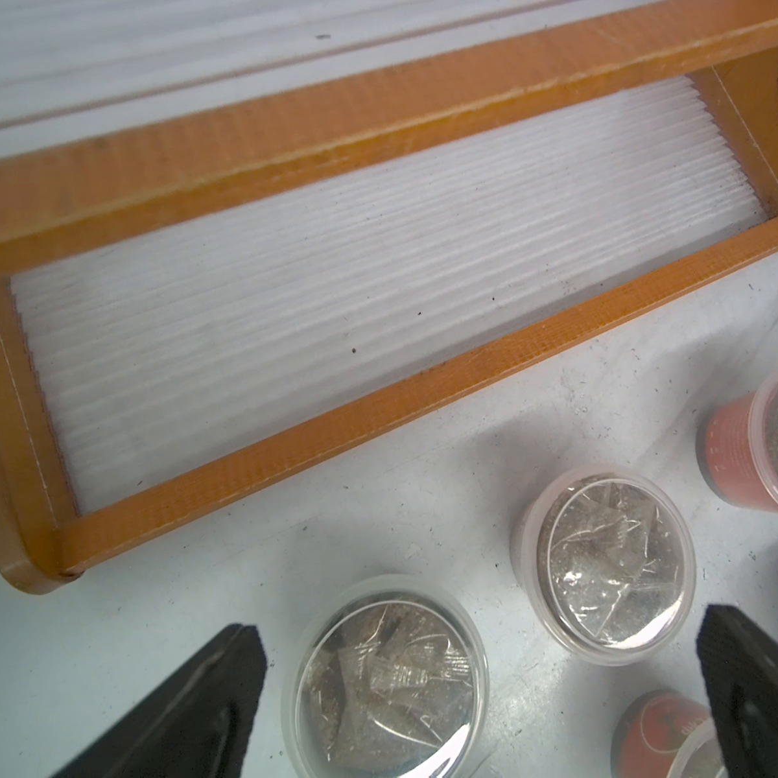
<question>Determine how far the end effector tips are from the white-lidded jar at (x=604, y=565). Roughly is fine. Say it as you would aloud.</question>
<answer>One hundred twenty millimetres.</answer>
